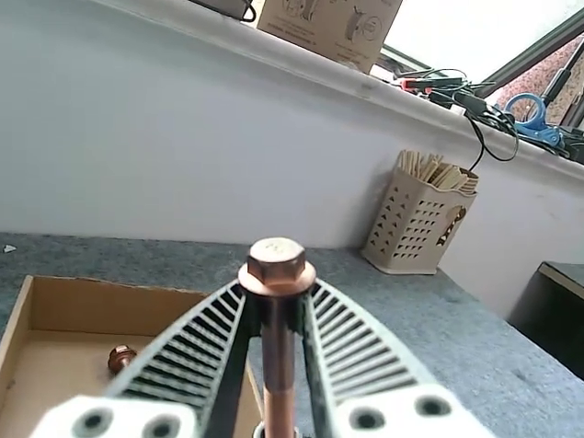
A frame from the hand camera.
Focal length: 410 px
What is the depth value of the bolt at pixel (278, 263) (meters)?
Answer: 0.114
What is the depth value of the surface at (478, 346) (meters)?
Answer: 0.565
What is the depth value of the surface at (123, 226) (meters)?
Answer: 0.486
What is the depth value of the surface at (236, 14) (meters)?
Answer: 0.403
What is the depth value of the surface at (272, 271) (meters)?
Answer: 0.114
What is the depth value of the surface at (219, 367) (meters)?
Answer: 0.091
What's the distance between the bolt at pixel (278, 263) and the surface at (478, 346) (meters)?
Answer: 0.543
